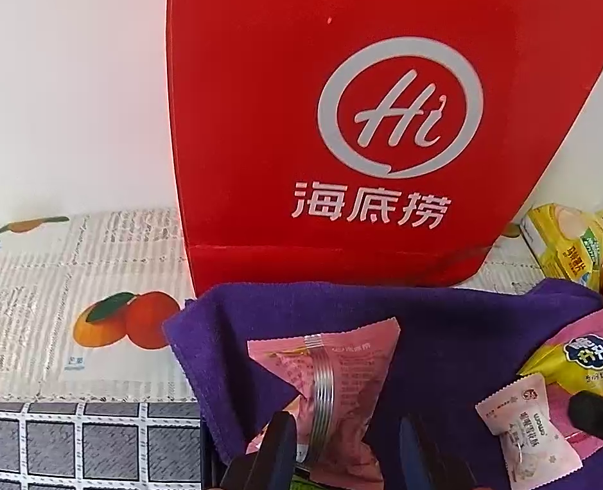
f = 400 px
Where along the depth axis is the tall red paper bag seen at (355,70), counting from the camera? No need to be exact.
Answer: Looks like 17 centimeters.
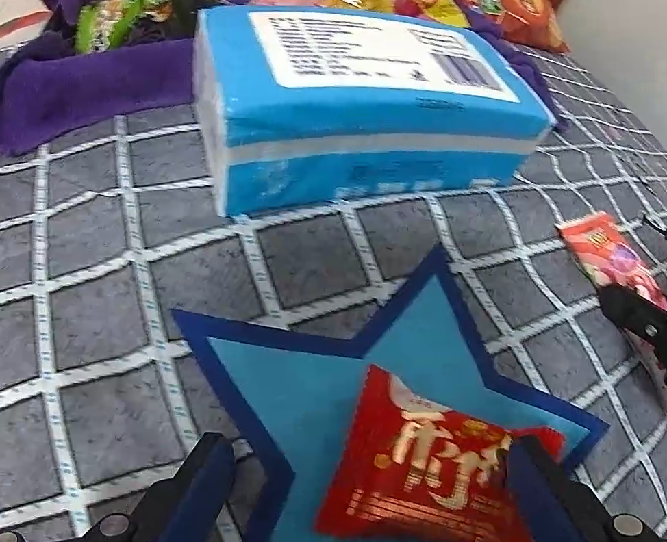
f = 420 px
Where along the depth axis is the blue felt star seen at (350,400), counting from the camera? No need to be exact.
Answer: Looks like 13 centimeters.
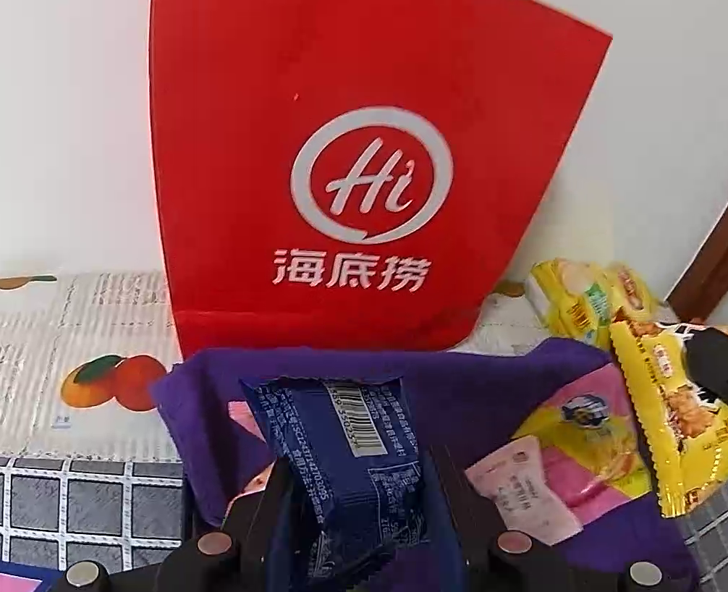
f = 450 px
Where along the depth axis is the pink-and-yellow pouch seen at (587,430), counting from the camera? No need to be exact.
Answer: Looks like 27 centimeters.
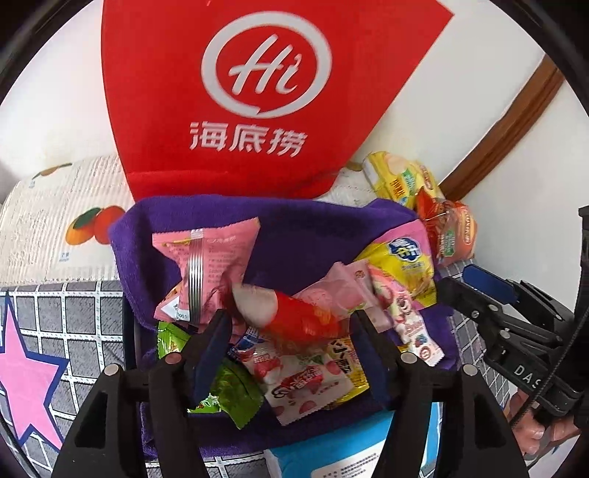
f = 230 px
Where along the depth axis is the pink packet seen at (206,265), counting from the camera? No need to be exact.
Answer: Looks like 14 centimeters.
